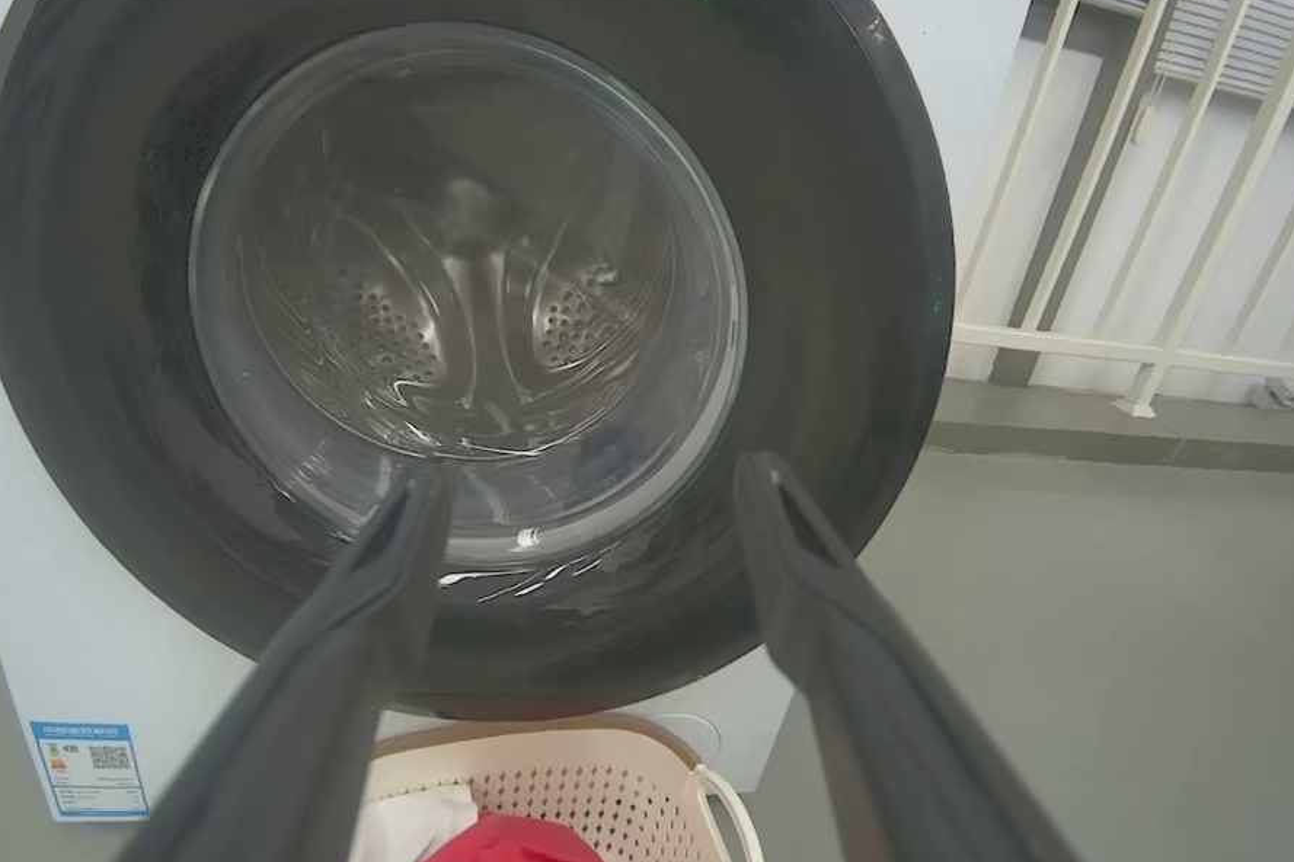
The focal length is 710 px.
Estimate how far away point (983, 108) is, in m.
0.431
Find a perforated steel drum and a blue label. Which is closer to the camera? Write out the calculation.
Perforated steel drum: pixel (476, 316), depth ~ 48.1 cm
Blue label: pixel (92, 769), depth ~ 54.5 cm
Comparison: 48.1 < 54.5
Closer to the camera: perforated steel drum
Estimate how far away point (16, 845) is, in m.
0.568
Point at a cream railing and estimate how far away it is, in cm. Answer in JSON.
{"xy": [1267, 127], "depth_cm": 144.8}
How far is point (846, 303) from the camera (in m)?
0.399
